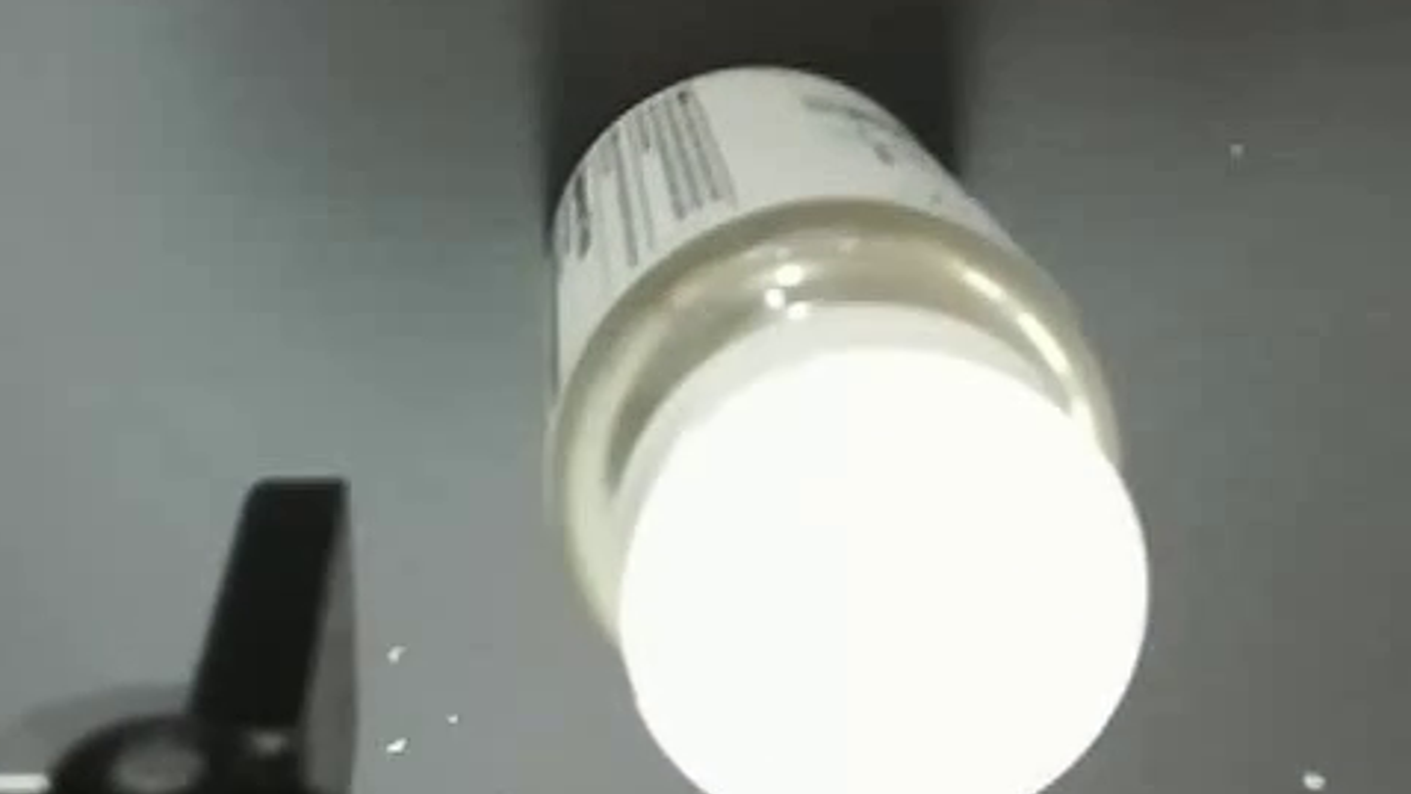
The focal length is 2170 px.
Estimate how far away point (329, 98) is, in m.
0.264
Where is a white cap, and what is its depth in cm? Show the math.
Pixel: (878, 603)
Edges: (621, 564), (1145, 591)
Size in the image = √((1145 − 621)² + (591 − 564)²) = 525 px
Real size ≈ 4.0 cm
Distance from the camera = focal length × real size ÷ size in the image = 2170 × 4.0 ÷ 525 = 16.5 cm
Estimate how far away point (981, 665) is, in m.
0.167
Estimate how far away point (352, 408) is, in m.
0.275
